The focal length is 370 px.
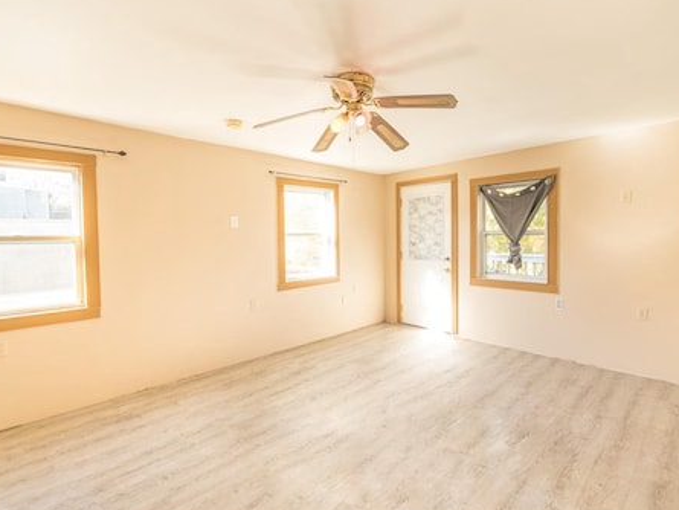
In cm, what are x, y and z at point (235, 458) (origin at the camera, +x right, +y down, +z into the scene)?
(-64, 127, 238)

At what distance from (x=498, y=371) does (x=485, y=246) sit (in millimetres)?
1627

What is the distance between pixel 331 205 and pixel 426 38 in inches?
129

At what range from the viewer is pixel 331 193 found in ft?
16.3

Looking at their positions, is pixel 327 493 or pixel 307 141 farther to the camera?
pixel 307 141

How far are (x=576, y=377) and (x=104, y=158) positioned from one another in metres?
4.67

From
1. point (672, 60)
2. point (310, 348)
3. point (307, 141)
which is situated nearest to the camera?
point (672, 60)

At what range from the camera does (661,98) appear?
8.40 ft

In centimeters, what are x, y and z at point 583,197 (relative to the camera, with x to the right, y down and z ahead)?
(252, -60, 367)

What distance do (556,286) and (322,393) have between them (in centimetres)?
272

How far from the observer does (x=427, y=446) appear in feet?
8.01

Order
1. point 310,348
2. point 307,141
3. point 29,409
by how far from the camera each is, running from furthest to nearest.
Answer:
point 310,348 > point 307,141 > point 29,409

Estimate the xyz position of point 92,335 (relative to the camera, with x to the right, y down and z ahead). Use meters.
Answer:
(-2.04, 0.66, 3.14)

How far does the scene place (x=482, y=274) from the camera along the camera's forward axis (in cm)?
462

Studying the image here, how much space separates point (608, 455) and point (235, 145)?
4010mm

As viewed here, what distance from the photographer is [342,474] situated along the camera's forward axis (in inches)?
86.3

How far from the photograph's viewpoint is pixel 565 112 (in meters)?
2.86

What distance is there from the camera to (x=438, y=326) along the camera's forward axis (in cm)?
509

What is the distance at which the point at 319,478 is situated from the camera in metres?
2.16

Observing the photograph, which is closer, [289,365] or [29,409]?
[29,409]

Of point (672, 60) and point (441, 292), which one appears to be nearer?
point (672, 60)

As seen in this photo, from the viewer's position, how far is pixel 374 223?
5530 mm

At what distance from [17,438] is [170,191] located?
7.09ft
